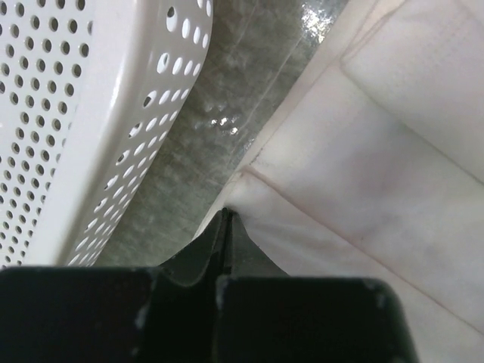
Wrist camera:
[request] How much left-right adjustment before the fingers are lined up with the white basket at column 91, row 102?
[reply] 0.035 m to the left
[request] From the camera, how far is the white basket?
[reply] 0.080 m
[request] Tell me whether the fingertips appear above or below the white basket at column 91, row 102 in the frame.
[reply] below
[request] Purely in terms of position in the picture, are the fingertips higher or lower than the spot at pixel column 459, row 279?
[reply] higher
